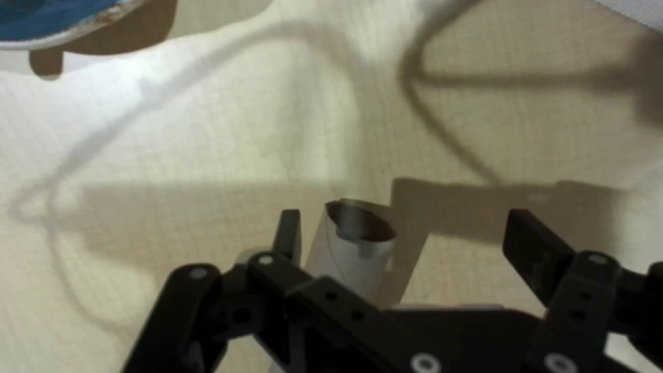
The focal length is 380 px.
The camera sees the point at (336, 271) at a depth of 198 mm.
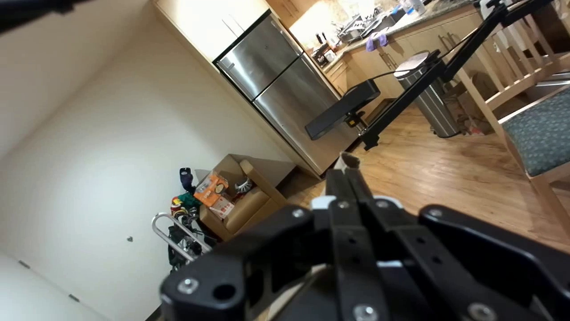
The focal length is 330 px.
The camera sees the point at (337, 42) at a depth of 3977 mm.
